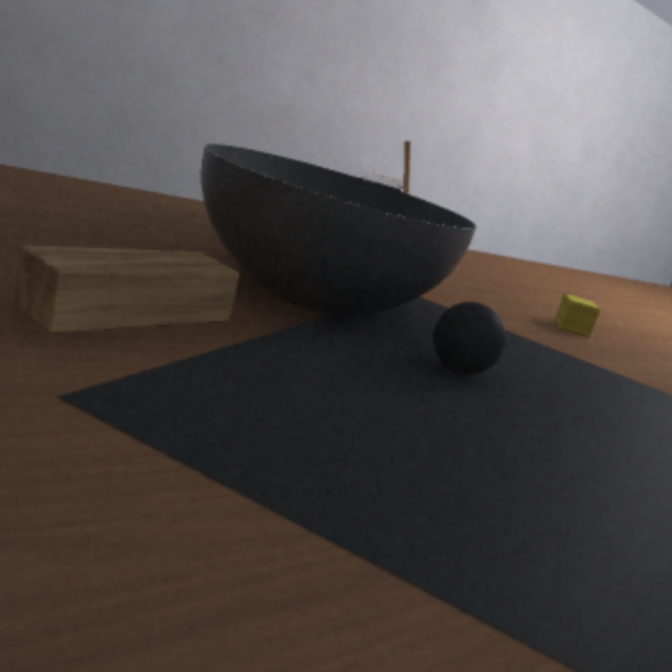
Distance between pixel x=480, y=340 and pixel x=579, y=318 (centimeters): 23.4 cm
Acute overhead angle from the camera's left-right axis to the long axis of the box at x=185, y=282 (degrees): 48°
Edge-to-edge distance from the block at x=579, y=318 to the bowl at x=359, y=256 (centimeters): 14.5 cm
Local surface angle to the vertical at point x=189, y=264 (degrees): 88°
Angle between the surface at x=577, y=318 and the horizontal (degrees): 90°
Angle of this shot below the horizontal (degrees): 18°
